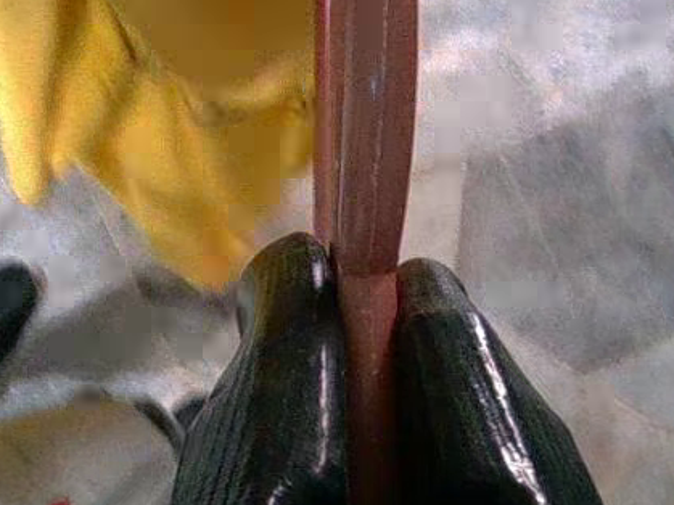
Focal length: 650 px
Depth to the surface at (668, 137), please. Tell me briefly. 87.7 cm or so.
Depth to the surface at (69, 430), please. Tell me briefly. 28.5 cm or so.
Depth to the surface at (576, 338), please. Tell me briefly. 79.6 cm or so.
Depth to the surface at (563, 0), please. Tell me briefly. 91.0 cm or so.
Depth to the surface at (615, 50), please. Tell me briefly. 89.9 cm or so.
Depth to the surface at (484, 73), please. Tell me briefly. 86.8 cm or so.
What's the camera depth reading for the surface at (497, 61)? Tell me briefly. Looks like 87.5 cm.
